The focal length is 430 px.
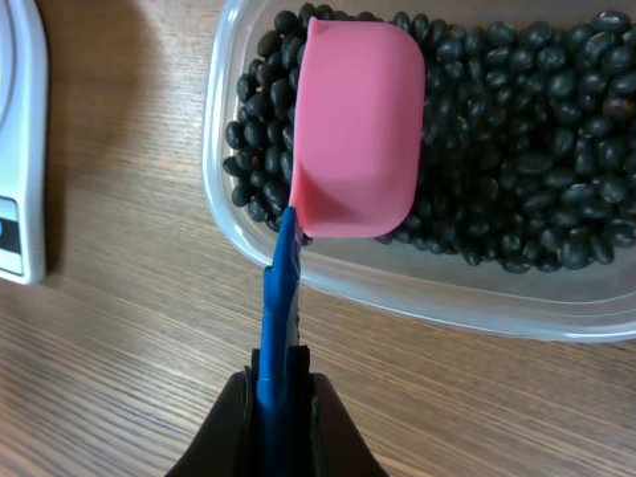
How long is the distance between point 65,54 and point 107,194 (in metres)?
0.097

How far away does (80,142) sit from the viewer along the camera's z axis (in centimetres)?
27.1

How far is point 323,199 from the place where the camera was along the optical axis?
130 mm

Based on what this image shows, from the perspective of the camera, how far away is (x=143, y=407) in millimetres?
277

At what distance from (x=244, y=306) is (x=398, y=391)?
9.3cm

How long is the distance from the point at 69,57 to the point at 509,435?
33.2 centimetres

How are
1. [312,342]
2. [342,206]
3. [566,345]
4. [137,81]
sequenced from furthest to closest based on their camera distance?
[137,81] → [312,342] → [566,345] → [342,206]

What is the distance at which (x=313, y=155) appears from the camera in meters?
0.128

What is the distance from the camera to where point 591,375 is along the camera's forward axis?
0.188 metres

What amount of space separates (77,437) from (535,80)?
14.17 inches

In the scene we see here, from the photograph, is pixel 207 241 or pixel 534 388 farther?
pixel 207 241

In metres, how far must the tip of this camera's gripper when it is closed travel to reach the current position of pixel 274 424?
0.021

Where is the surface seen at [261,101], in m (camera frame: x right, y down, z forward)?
(-0.019, -0.047, 0.145)

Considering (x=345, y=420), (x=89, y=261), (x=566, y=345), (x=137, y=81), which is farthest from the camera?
(x=89, y=261)

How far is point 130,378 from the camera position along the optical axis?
0.913 ft

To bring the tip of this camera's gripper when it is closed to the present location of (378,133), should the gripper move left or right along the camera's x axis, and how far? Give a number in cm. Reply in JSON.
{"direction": "right", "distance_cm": 2.5}

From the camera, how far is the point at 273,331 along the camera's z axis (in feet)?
0.273

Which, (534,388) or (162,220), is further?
(162,220)

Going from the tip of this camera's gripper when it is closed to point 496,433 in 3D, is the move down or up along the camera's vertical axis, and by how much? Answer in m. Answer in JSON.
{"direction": "down", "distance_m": 0.055}

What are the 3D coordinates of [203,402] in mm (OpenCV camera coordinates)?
(-71, 101, 259)

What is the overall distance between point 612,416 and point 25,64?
36.1 cm

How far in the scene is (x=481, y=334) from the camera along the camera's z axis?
20.1 centimetres

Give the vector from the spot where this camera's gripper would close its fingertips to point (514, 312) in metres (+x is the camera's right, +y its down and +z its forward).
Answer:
(0.064, -0.014, 0.033)

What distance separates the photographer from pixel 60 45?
26.9 cm

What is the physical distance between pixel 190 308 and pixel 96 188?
10.3 centimetres

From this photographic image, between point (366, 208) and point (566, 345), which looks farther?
point (566, 345)

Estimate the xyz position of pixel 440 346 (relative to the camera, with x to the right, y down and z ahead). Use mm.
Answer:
(57, 51, 207)
